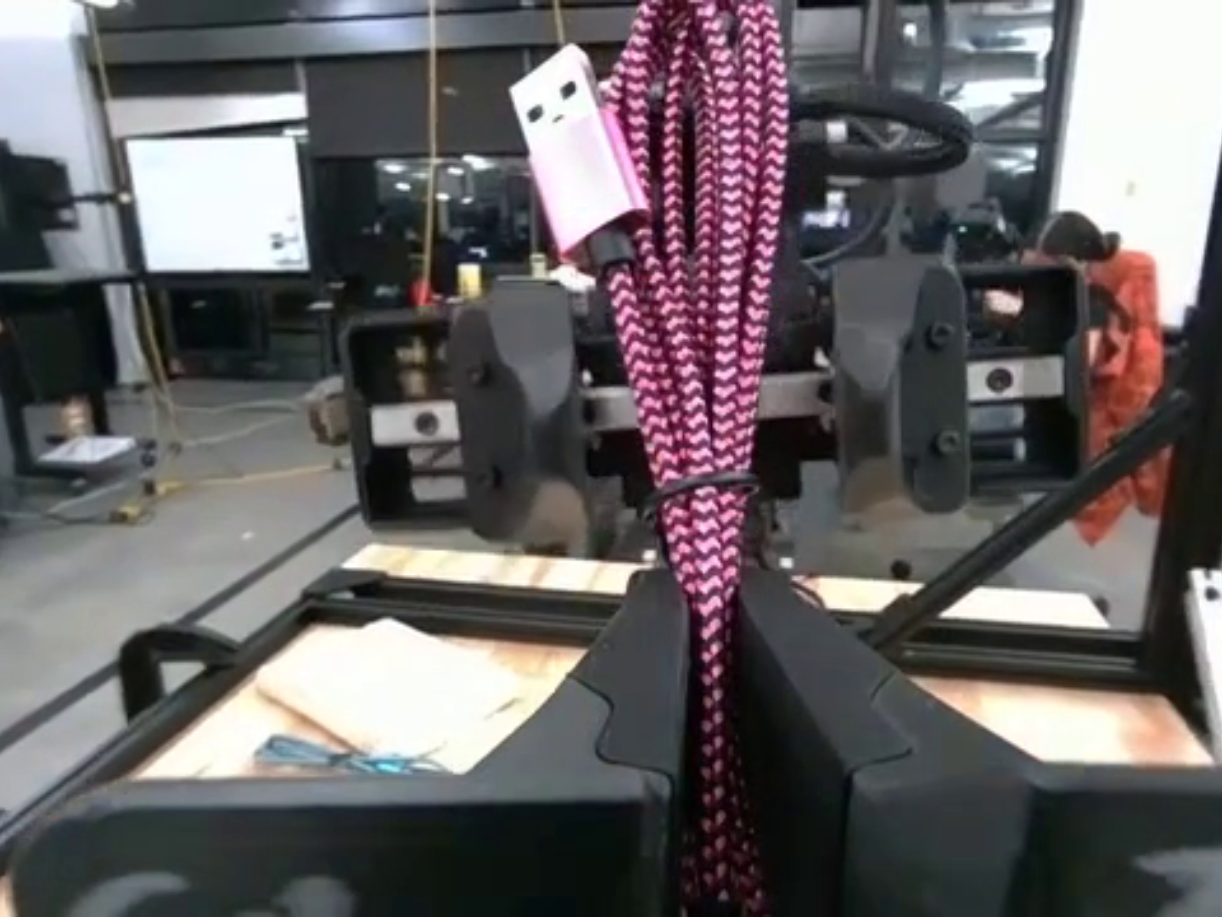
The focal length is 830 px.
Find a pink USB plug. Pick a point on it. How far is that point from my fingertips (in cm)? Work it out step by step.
Where the fingertips would meet: pixel (701, 611), depth: about 11.0 cm
Pink USB plug: pixel (591, 192), depth: about 10.7 cm
Forward = object depth - fingertip depth = 10.7 - 11.0 = -0.3 cm
Right of the fingertips: about -1.4 cm
Down from the fingertips: about -5.5 cm
Straight-line distance = sqrt(forward^2 + right^2 + down^2) = sqrt((-0.3)^2 + (-1.4)^2 + (-5.5)^2) = 5.7 cm
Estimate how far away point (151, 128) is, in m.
4.804
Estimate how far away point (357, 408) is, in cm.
21.9
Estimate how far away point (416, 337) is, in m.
0.222
